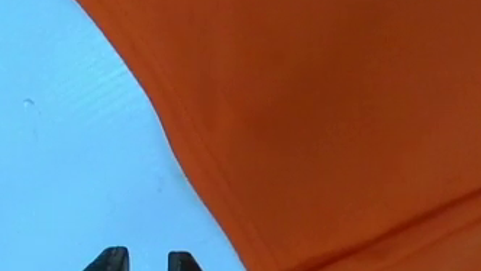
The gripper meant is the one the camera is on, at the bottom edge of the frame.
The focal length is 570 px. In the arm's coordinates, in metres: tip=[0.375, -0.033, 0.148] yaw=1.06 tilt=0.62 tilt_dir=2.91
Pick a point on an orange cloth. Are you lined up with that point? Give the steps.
Orange cloth: at (374, 35)
Going straight down, the gripper lands at: (215, 145)
Gap right in the image ≈ 0.066 m
Gap up in the image ≈ 0.051 m
Image right, in the arm's axes = (cos(yaw), sin(yaw)) = (cos(1.06), sin(1.06)) = (0.489, 0.872)
Image up, in the arm's axes = (-sin(yaw), cos(yaw)) = (-0.872, 0.489)
Move = gap right × image right + gap up × image up = 0.066 × (0.489, 0.872) + 0.051 × (-0.872, 0.489) = (-0.012, 0.082) m
Goal = tip + move = (0.375, -0.033) + (-0.012, 0.082) = (0.363, 0.049) m
Distance to move = √((-0.012)² + 0.082²) = 0.083 m
Lined up (within 0.02 m)? 0.083 ≥ 0.02, so no
